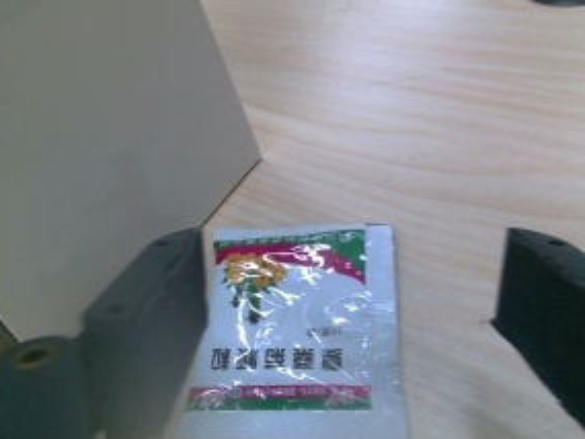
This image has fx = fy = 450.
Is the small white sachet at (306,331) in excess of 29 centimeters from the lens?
Nope
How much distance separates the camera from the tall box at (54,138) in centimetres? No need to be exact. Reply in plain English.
Close to 13 centimeters.
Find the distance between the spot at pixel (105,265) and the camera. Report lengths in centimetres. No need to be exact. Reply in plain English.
It's roughly 16 centimeters from the lens.
